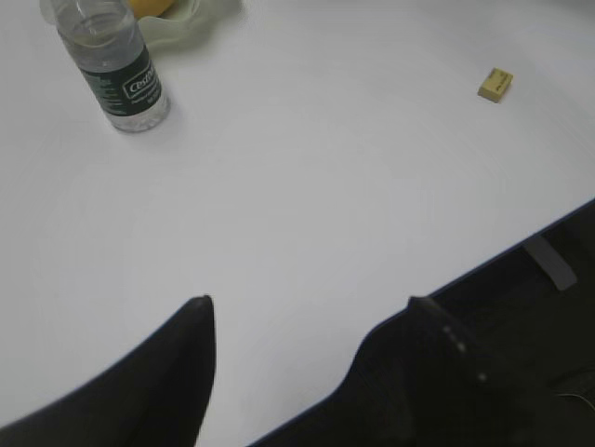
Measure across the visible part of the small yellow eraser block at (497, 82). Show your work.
Actual size ≈ 3.2 cm
Endpoints: (487, 98), (504, 72)
Apparent size = √((504 - 487)² + (98 - 72)²) = 31 px
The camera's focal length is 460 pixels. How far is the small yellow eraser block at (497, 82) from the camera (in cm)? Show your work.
Depth = focal length × actual size / apparent size = 460 × 3.2 / 31 = 47.5 cm
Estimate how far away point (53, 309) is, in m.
0.343
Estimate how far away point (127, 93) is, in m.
0.390
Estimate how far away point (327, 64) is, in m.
0.476
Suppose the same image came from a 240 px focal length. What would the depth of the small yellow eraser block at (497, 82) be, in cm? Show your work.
Depth = focal length × actual size / apparent size = 240 × 3.2 / 31 = 24.8 cm
